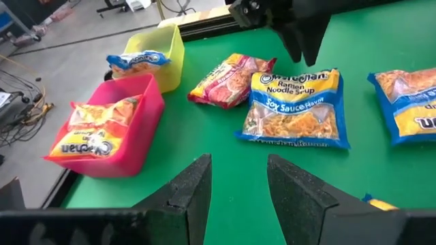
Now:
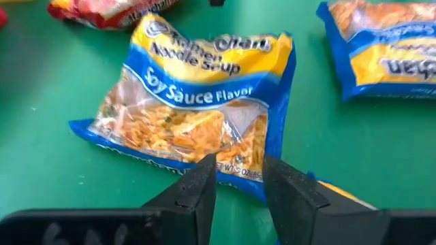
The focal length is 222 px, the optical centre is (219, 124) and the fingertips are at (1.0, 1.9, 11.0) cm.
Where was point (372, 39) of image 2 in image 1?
[409, 102]
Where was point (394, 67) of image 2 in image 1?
[427, 123]
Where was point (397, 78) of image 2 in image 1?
[430, 131]
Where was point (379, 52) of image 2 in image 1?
[414, 112]
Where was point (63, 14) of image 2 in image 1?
[198, 100]
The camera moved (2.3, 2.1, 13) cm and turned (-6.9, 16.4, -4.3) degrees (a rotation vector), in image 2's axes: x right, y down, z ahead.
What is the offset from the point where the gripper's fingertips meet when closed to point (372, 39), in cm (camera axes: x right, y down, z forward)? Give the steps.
Same point in image 1: (409, 102)
Lens distortion: small
Corrected for the turn = (409, 102) rotated by (6.9, -16.4, 4.3) degrees = (322, 91)
Shift in y = 91 - 39 = 52 px
Pixels from centre = 91 - 124 = -33 px
Depth = (focal length * move down - pixels from centre * move ahead) / shift = (222 * 2.1 - (-33) * 13) / 52 = (466.2 - (-429)) / 52 = 895.2 / 52 = 17.2 cm
Right of the camera: about 12.1 cm
Down from the camera: about -6.7 cm
Offset = (right, down, depth) - fingertips = (12.1, -6.7, 17.2) - (1.0, 1.9, 11.0) = (11.1, -8.6, 6.2) cm
Is that point where the fingertips would close? no
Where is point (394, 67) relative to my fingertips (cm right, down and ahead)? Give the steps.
Same point in image 1: (427, 123)
Lens distortion: small
Corrected for the turn = (427, 123) rotated by (6.9, -16.4, 4.3) degrees = (332, 109)
Shift in x = 332 - 394 = -62 px
Pixels from centre = 332 - 219 = 113 px
Depth = (focal length * move right - pixels from centre * move ahead) / shift = (222 * 2.3 - 113 * 13) / (-62) = (510.6 - 1469) / (-62) = -958.4 / (-62) = 15.5 cm
Right of the camera: about 12.4 cm
Down from the camera: about -4.0 cm
Offset = (right, down, depth) - fingertips = (12.4, -4.0, 15.5) - (1.0, 1.9, 11.0) = (11.4, -5.9, 4.5) cm
Is that point where the fingertips would close? no
